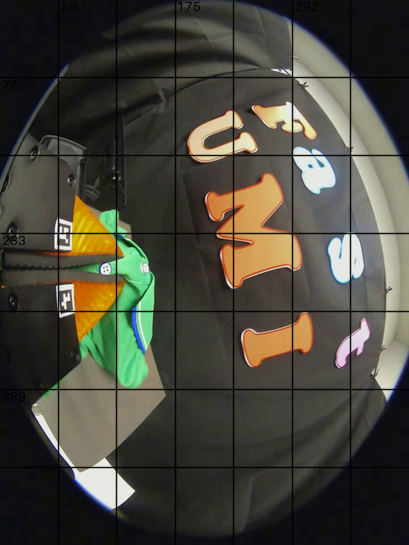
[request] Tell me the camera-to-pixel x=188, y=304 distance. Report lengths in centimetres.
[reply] approx. 68.4cm
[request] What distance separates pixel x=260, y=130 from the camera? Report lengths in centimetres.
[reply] approx. 57.9cm
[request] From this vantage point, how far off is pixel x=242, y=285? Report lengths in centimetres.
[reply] approx. 62.3cm
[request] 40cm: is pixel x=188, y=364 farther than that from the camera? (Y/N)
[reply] Y
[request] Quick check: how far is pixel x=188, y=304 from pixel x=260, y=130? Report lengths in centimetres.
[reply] approx. 82.2cm
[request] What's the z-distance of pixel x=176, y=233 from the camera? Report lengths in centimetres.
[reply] approx. 69.6cm
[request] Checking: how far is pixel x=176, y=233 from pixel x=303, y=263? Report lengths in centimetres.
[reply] approx. 55.5cm
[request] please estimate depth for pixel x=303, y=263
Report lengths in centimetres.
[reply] approx. 55.3cm
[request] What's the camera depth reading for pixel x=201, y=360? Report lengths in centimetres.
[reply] approx. 67.0cm
